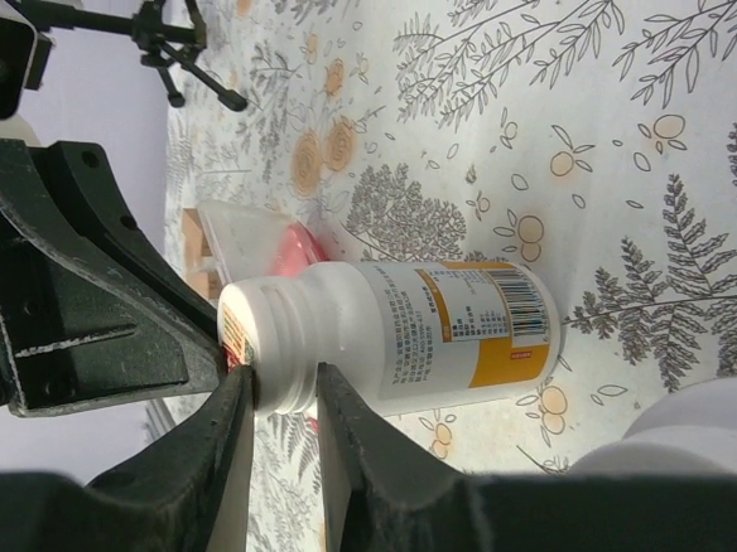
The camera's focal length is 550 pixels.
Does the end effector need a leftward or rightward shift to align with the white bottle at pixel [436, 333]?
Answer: Right
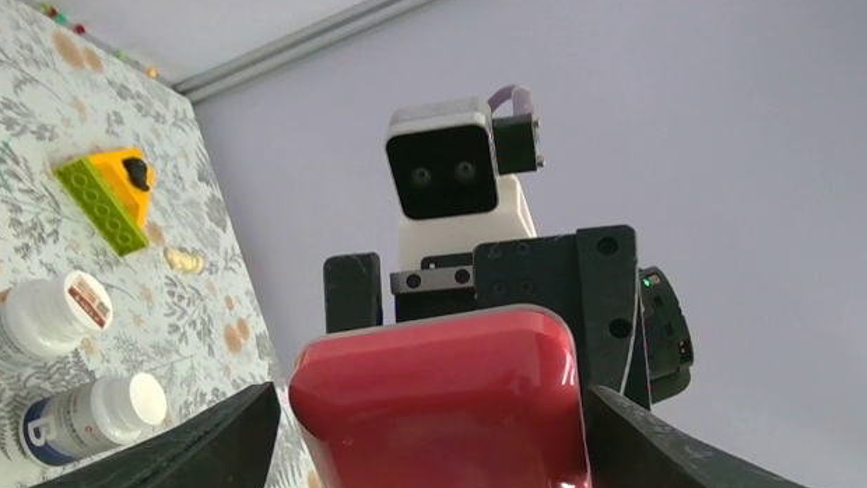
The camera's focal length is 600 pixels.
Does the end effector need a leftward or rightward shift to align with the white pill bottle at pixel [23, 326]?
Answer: Left
